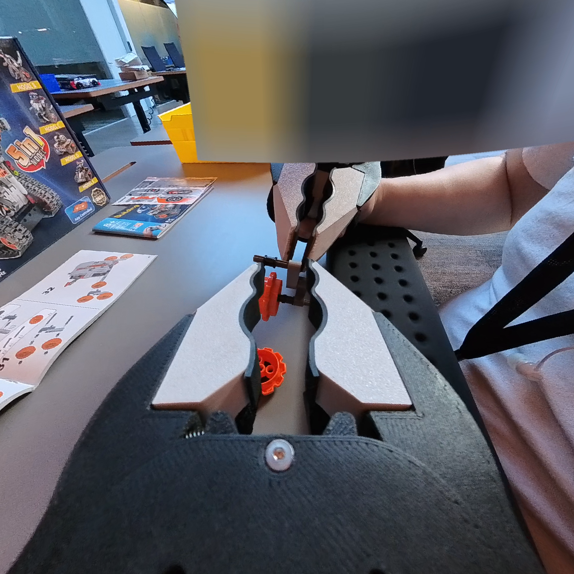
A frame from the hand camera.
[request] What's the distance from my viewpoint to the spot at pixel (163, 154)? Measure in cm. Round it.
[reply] About 68 centimetres from the camera.
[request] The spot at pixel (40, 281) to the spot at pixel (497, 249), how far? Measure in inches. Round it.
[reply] Straight line: 75 inches.
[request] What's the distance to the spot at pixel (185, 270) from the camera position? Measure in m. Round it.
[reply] I'd say 0.31 metres.
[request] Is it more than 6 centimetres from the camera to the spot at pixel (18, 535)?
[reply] Yes
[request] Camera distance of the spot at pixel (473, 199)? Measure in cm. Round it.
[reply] The depth is 30 centimetres.
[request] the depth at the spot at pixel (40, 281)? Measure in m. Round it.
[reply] Roughly 0.31 metres.
